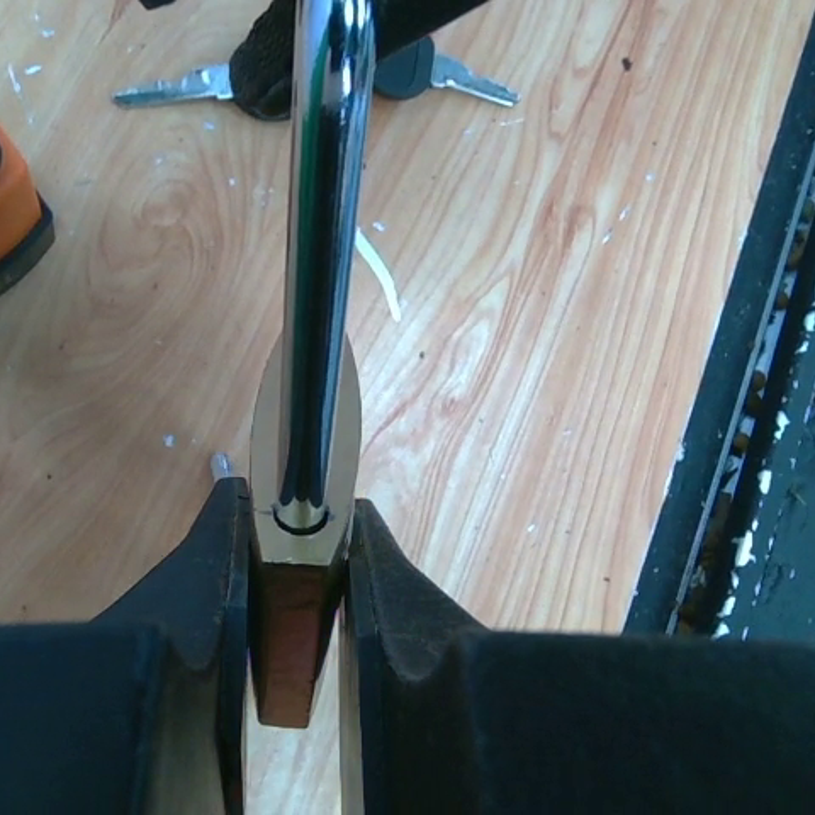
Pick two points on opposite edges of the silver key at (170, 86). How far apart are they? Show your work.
Real span ≈ 3.0 cm
Endpoints: (115, 92), (229, 81)
Span in the image = √((229 − 115)² + (92 − 81)²) = 115 px
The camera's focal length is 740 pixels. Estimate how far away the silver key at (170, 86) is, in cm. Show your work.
Distance from the camera = focal length × real span / span in the image = 740 × 3.0 / 115 = 19.3 cm
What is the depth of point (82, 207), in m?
0.18
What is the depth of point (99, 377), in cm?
17.9
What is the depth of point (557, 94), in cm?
22.5
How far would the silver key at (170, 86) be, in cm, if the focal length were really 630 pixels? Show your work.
Distance from the camera = focal length × real span / span in the image = 630 × 3.0 / 115 = 16.4 cm
